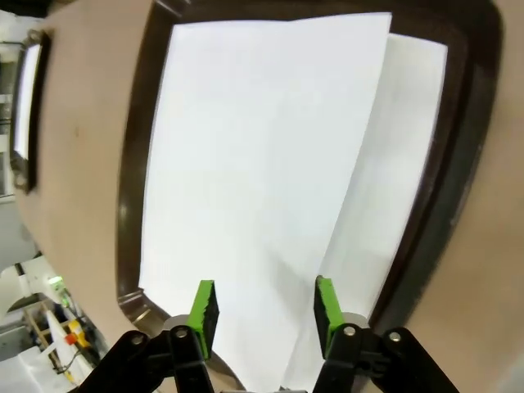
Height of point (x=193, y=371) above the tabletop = 14.2 centimeters
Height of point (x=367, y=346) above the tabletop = 9.6 centimeters
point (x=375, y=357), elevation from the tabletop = 9.9 centimeters
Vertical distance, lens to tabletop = 19.0 centimeters
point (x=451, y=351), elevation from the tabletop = 0.0 centimeters
